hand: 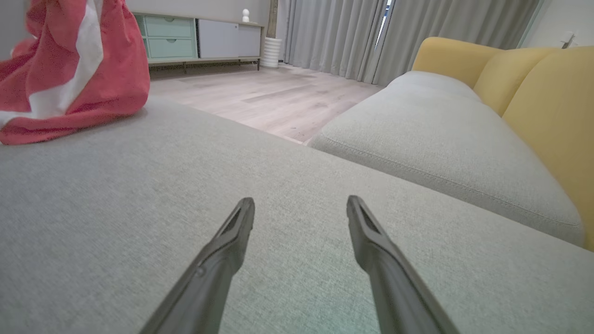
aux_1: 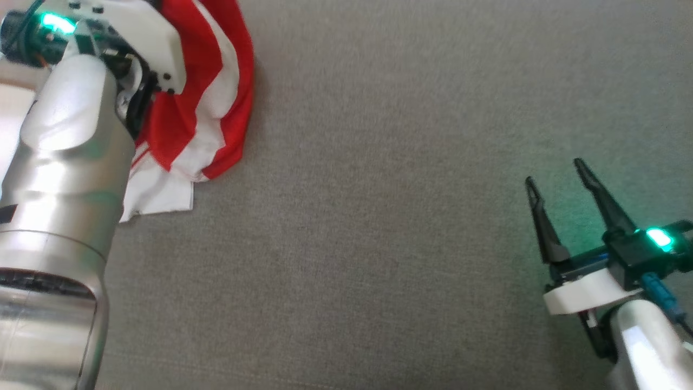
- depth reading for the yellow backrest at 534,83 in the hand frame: 91.4 cm
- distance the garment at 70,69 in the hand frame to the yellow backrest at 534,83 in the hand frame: 146.0 cm
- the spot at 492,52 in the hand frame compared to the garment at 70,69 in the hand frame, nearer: the garment at 70,69 in the hand frame
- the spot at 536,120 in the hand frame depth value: 77.3 cm
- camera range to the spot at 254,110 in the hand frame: 162.7 cm
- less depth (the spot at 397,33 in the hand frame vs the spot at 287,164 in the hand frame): the spot at 287,164 in the hand frame
